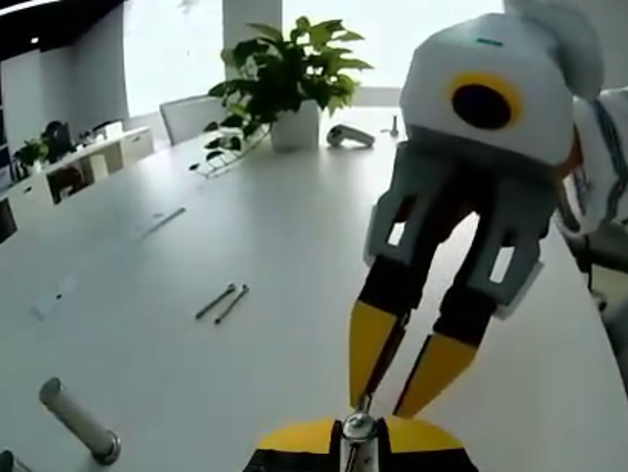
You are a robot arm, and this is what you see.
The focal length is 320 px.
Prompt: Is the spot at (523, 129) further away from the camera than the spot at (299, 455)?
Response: Yes

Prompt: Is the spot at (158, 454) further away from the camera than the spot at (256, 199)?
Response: No

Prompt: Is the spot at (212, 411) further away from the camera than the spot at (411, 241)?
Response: Yes

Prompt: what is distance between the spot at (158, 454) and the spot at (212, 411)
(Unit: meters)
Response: 0.049 m

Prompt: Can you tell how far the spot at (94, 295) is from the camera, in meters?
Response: 0.310 m

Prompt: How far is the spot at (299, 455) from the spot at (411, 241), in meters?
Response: 0.099 m

